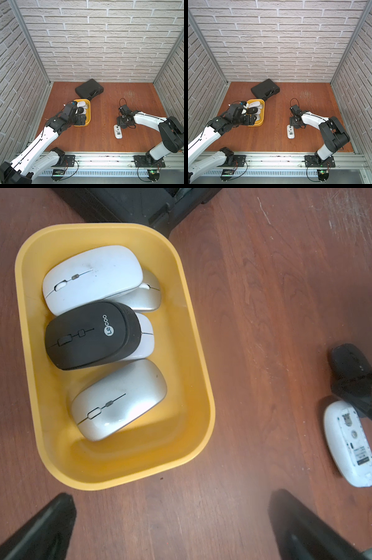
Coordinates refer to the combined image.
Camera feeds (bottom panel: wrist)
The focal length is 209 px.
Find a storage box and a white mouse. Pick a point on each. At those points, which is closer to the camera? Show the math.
Storage box: pixel (197, 349), depth ≈ 22.3 cm
White mouse: pixel (350, 445), depth ≈ 29.0 cm
Depths: 22.3 < 29.0
Answer: storage box
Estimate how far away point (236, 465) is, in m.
0.28
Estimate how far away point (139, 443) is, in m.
0.25
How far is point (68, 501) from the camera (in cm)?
8.6
